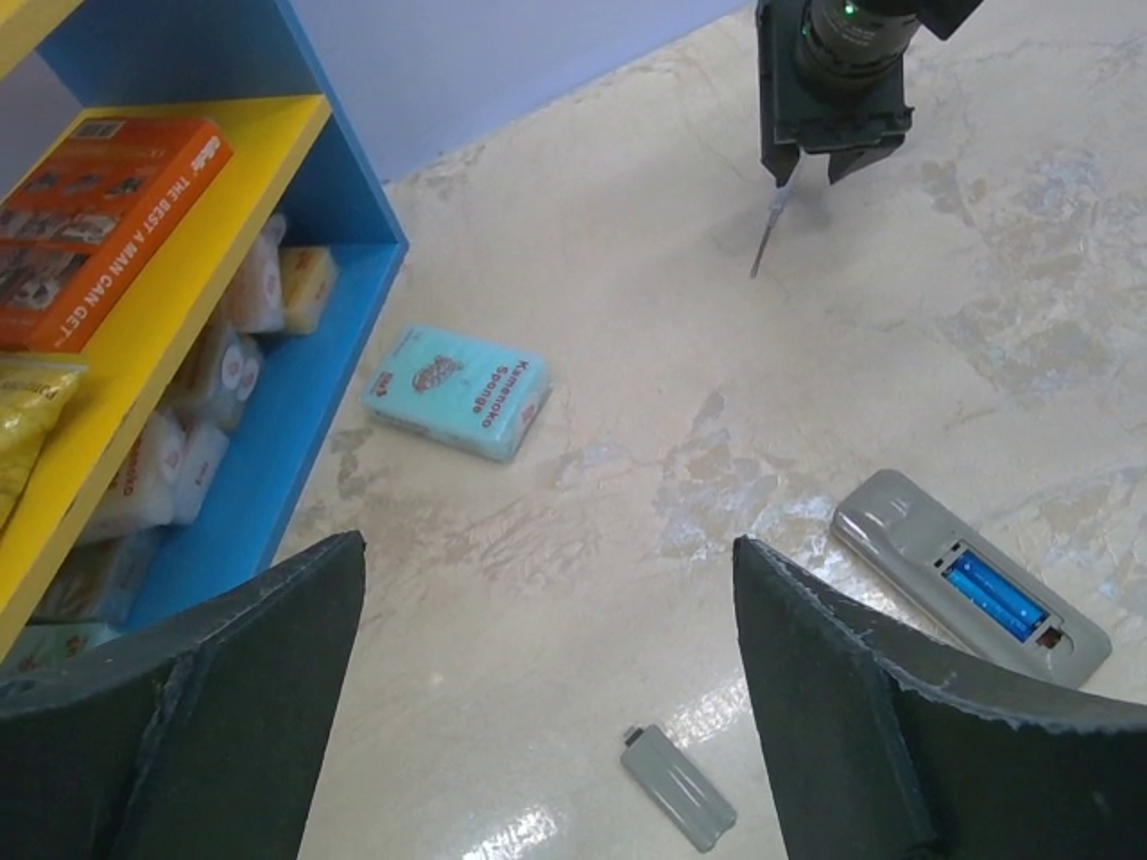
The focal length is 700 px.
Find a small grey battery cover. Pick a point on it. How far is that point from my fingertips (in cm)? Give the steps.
Where the fingertips would meet: at (546, 551), depth ~ 14.8 cm
Small grey battery cover: at (655, 762), depth ~ 33.6 cm
Ahead = object depth - fingertip depth = 33.6 - 14.8 = 18.8 cm
Right of the fingertips ~ 4.2 cm
Down from the fingertips ~ 13.4 cm
Straight-line distance = sqrt(ahead**2 + right**2 + down**2) = sqrt(18.8**2 + 4.2**2 + 13.4**2) = 23.5 cm
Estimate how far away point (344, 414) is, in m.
0.489
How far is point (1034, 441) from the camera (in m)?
0.392
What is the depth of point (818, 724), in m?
0.095
